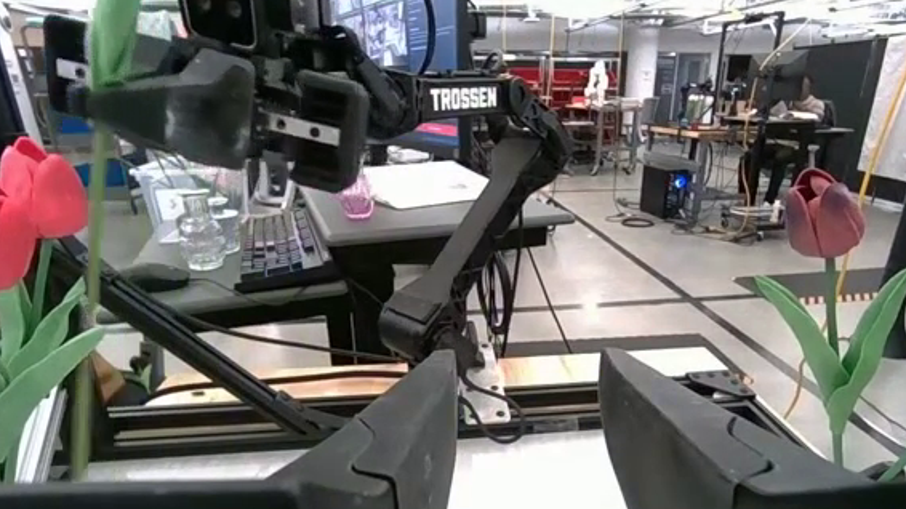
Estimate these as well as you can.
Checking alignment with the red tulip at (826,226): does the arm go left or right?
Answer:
Right
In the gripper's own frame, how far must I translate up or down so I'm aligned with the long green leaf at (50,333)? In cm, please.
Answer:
Down 5.9 centimetres
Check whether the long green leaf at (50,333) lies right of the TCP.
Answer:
No
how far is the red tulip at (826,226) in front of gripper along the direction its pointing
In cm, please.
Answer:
15.7 centimetres
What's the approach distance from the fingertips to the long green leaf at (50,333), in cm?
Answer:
14.0 centimetres
